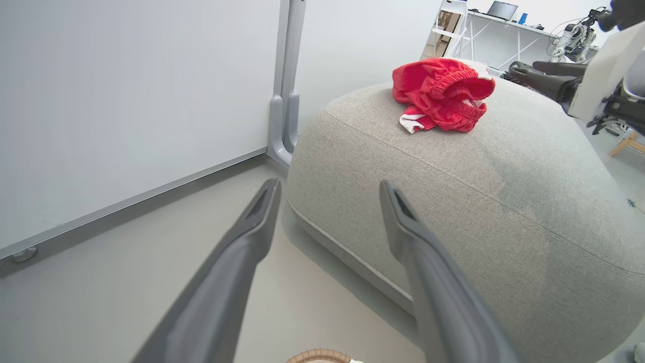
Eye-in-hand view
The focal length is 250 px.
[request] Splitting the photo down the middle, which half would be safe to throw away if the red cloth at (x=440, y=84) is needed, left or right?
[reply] Left.
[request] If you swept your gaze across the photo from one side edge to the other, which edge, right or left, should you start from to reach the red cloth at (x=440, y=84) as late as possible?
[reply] Left.
